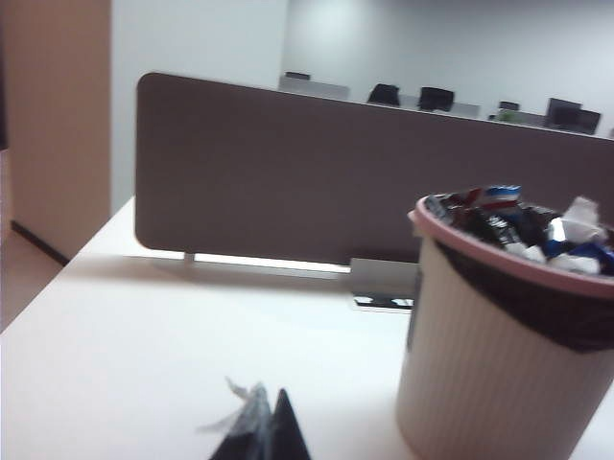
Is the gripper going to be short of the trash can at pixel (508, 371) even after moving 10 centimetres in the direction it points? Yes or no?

Yes

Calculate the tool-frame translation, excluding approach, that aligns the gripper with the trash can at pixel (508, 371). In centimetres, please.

Right by 18.0 centimetres, down by 22.0 centimetres

